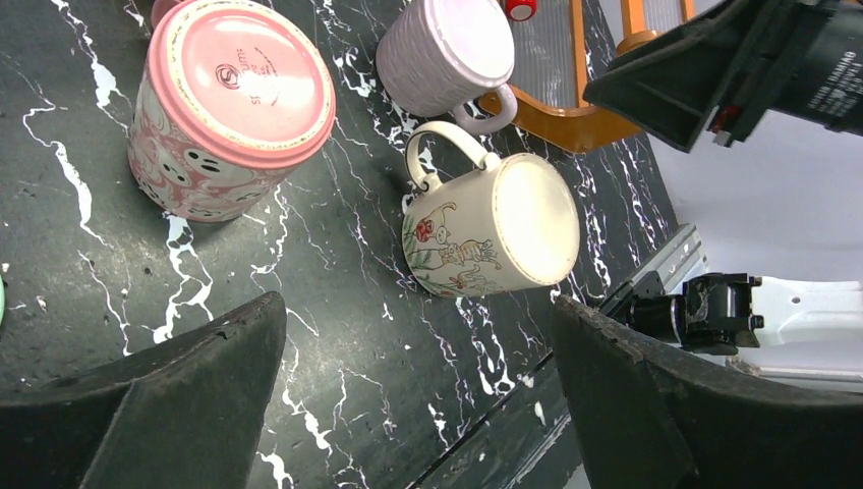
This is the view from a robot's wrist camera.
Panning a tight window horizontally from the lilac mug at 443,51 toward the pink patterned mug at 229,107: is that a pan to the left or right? Left
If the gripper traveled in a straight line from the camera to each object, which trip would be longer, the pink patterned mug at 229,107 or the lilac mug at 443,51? The lilac mug
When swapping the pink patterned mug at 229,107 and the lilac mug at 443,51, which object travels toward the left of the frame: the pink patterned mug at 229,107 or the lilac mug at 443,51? The lilac mug
